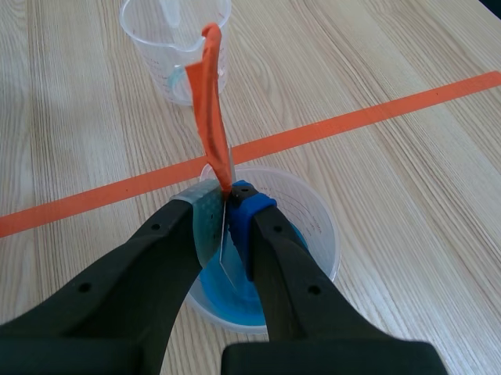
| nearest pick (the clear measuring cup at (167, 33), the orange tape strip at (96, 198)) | orange tape strip |
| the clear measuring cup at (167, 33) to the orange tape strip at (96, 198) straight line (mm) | 198 |
